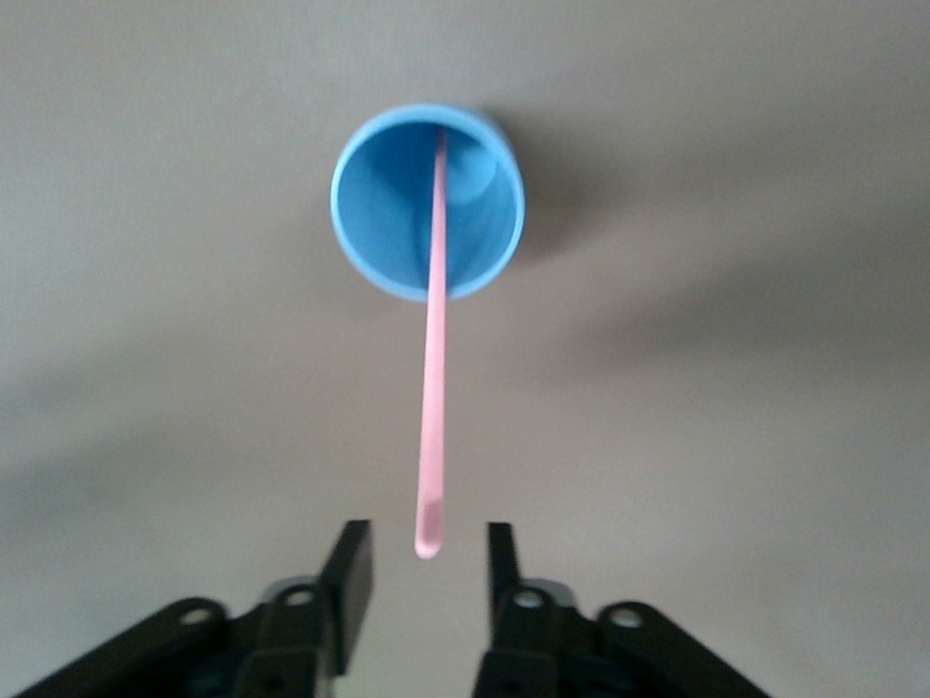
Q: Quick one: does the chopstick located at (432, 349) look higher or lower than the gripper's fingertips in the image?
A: Higher
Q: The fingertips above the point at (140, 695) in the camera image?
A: Yes
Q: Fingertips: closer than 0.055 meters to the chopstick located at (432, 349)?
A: No
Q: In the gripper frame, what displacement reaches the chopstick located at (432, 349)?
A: Left: 0.002 meters, up: 0.055 meters and forward: 0.048 meters
